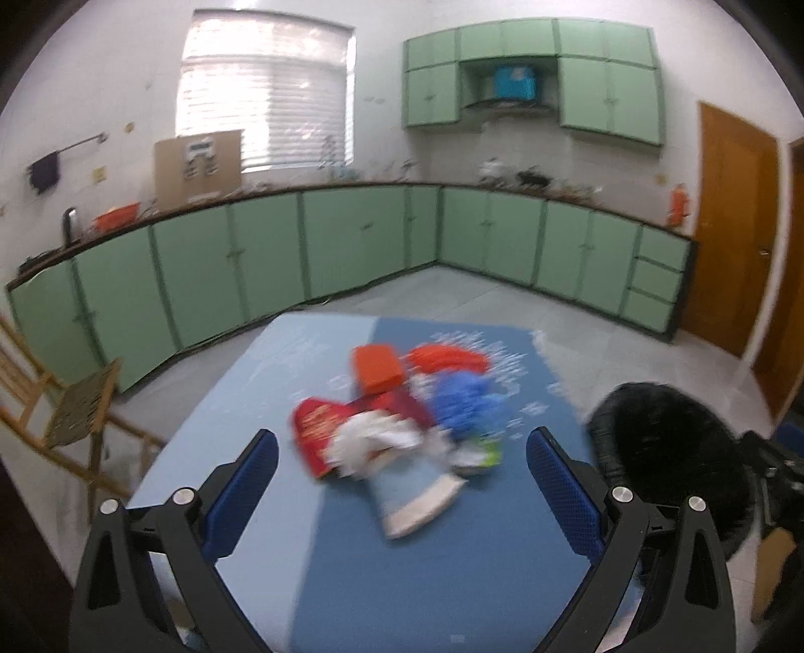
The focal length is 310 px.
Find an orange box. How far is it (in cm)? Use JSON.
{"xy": [378, 368], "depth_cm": 42.8}
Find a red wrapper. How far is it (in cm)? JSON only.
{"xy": [317, 427], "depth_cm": 32.2}
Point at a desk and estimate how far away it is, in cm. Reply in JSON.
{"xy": [453, 578], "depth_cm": 20.6}
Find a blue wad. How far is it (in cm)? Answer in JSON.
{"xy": [465, 402], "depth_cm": 31.2}
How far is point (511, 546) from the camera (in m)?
0.23
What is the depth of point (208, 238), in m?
1.24
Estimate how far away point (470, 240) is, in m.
2.38
